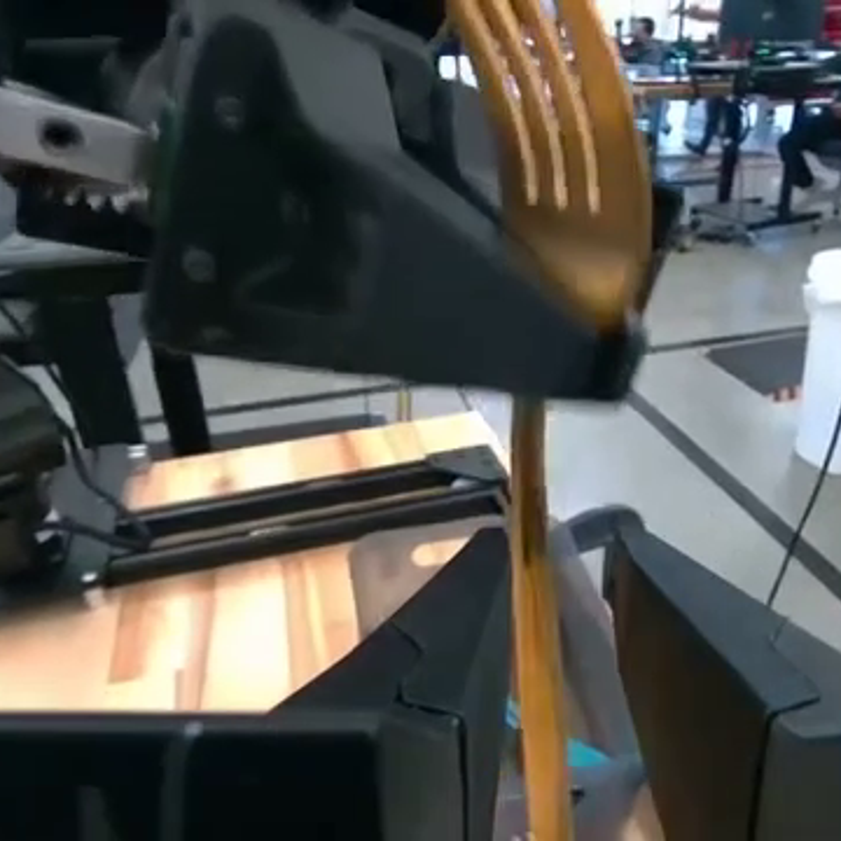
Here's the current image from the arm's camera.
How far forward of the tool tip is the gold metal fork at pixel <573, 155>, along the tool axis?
0.01 m

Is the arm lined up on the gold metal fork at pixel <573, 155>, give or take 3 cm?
no

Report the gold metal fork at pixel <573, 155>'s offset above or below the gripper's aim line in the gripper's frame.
up: 0.05 m

